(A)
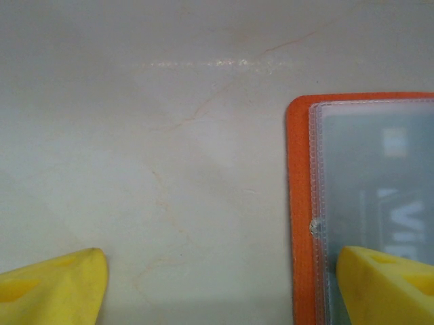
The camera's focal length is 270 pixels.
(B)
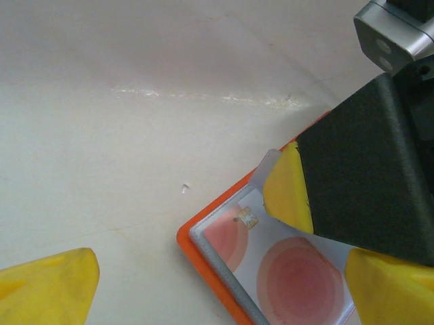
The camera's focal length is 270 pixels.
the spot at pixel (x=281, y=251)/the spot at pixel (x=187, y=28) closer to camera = spot at pixel (x=281, y=251)
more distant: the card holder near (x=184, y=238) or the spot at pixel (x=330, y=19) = spot at pixel (x=330, y=19)
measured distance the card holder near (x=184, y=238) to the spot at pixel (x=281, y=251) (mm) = 59
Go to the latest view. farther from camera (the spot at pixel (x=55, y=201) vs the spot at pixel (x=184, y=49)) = spot at pixel (x=184, y=49)
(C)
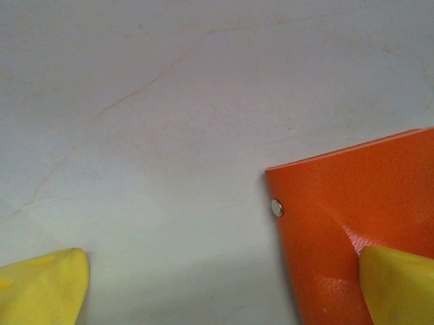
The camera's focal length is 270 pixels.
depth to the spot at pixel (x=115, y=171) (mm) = 96
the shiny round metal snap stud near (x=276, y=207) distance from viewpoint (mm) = 96
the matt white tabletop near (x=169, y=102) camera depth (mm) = 98
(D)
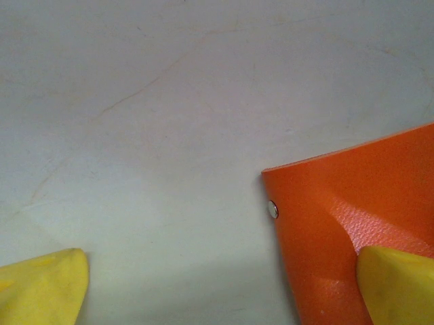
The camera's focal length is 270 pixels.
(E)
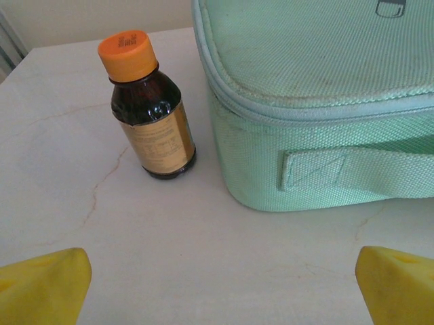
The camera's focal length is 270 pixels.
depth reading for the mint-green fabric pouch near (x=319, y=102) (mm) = 114
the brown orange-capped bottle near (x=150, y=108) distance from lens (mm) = 159
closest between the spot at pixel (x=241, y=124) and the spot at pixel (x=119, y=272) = spot at pixel (x=241, y=124)
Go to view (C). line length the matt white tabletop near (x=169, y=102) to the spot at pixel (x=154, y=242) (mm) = 51
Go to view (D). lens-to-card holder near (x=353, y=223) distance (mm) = 91
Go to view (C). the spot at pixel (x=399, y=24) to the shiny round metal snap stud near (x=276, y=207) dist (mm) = 91
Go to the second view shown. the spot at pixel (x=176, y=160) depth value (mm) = 178
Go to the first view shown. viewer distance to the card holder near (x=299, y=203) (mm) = 102
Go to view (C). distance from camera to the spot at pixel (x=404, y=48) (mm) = 108
